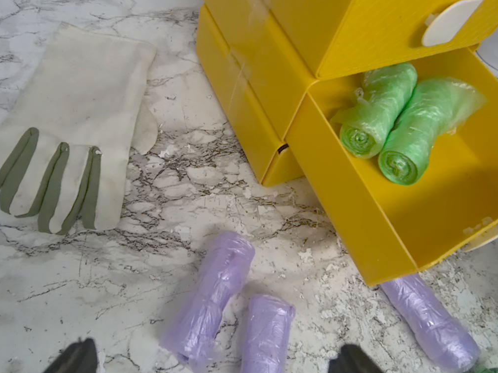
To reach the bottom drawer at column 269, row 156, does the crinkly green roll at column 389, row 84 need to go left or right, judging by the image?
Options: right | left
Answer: left
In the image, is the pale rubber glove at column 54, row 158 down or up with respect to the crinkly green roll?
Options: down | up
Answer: down
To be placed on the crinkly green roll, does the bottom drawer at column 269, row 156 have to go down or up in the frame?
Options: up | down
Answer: up
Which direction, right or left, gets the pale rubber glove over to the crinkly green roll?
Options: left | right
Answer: right
